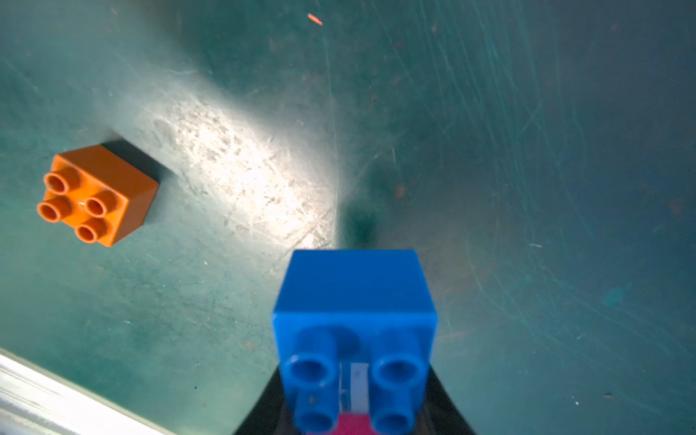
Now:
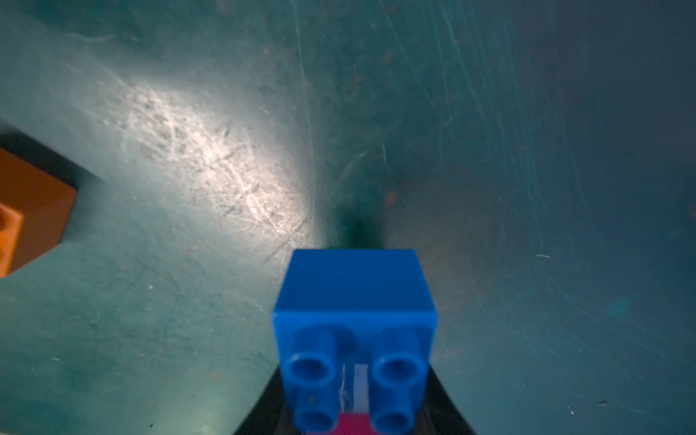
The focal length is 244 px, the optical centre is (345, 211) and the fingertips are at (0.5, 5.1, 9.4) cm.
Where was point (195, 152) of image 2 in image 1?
[247, 154]
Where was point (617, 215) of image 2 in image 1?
[602, 209]
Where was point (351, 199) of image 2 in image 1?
[366, 193]
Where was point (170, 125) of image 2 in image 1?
[231, 134]
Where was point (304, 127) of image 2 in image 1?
[331, 134]
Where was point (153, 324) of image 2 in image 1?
[205, 295]
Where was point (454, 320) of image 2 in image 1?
[457, 303]
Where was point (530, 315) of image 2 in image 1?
[527, 301]
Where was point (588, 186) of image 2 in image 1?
[572, 183]
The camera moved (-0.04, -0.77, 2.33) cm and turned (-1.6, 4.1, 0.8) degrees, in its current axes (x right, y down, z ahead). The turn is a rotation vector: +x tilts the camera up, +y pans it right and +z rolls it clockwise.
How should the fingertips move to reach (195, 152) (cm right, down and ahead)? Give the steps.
Same point in image 1: (247, 154)
Lens distortion: small
Without the rotation = (247, 154) rotated by (1.6, -4.1, -0.8) degrees = (224, 146)
Disparity in x = 224 - 195 = 29 px
Pixels from centre = 224 - 345 = -121 px
Depth = (focal length · move right - pixels from centre · move ahead) / disparity = (244 · (-0.04) - (-121) · 2.33) / 29 = (-9.76 - (-281.93)) / 29 = 272.17 / 29 = 9.4 cm
Right of the camera ≈ -5.8 cm
Down from the camera ≈ -2.1 cm
From the fingertips = (right, down, depth) - fingertips = (-5.8, -2.1, 9.4) - (0.5, 5.1, 9.4) = (-6.3, -7.2, 0.0) cm
Between the fingers? no
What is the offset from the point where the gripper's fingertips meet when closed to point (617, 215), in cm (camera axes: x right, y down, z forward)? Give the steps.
Same point in image 1: (602, 209)
Lens distortion: small
Without the rotation = (602, 209) rotated by (1.6, -4.1, -0.8) degrees = (568, 199)
Disparity in x = 568 - 617 = -49 px
Pixels from centre = 568 - 345 = 223 px
Depth = (focal length · move right - pixels from centre · move ahead) / disparity = (244 · (-0.04) - 223 · 2.33) / (-49) = (-9.76 - 519.59) / (-49) = -529.35 / (-49) = 10.8 cm
Right of the camera = (x - centre x) · depth / focal length = (617 - 345) · 10.8 / 244 = 12.0 cm
Down from the camera = (y - centre y) · depth / focal length = (215 - 211) · 10.8 / 244 = 0.2 cm
From the fingertips = (right, down, depth) - fingertips = (12.0, 0.2, 10.8) - (0.5, 5.1, 9.4) = (11.5, -4.9, 1.4) cm
Between the fingers? no
